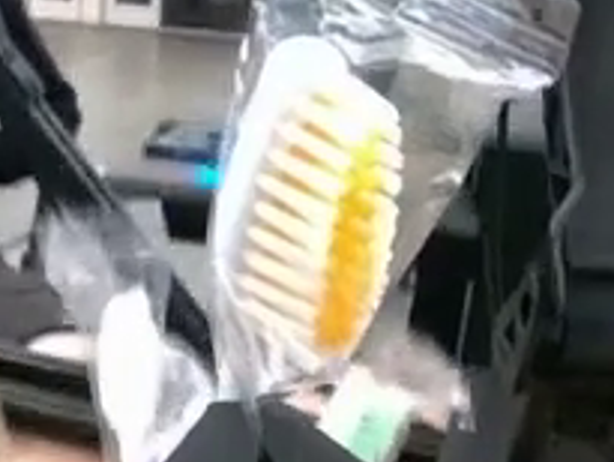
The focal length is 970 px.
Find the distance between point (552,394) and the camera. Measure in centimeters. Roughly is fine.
Depth: 48 centimeters.

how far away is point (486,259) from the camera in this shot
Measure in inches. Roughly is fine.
That's 35 inches.

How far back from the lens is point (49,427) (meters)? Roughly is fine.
Roughly 0.55 meters.

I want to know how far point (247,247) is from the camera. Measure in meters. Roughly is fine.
0.11 meters or so.

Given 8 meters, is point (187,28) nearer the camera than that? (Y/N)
Y

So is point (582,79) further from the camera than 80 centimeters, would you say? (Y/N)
N

